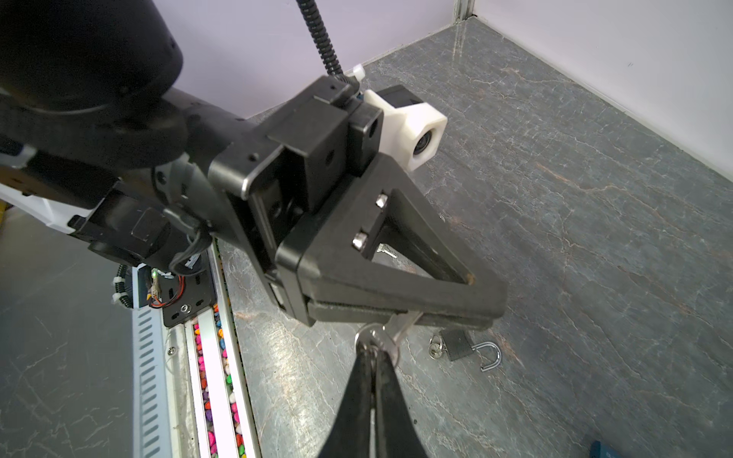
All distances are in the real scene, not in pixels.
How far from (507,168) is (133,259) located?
543 mm

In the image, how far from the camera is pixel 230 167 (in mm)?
71

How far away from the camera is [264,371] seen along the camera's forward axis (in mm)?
319

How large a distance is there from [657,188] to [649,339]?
215 mm

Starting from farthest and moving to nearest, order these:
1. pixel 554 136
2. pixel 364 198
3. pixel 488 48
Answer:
pixel 488 48
pixel 554 136
pixel 364 198

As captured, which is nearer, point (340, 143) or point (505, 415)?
point (340, 143)

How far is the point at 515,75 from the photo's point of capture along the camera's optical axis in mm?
519

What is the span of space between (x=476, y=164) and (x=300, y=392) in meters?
0.401

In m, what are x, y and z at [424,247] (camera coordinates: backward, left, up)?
(-0.121, -0.025, -0.012)

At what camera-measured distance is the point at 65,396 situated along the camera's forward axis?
0.329 metres

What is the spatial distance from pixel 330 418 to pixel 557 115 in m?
0.567

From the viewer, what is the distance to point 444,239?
4.40 inches

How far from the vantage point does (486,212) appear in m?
0.386

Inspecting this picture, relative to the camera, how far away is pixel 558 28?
510 mm

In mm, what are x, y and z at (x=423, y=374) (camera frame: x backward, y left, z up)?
(-299, -61, -168)

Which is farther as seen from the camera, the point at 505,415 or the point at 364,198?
the point at 505,415

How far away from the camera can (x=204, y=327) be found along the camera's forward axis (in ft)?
1.158
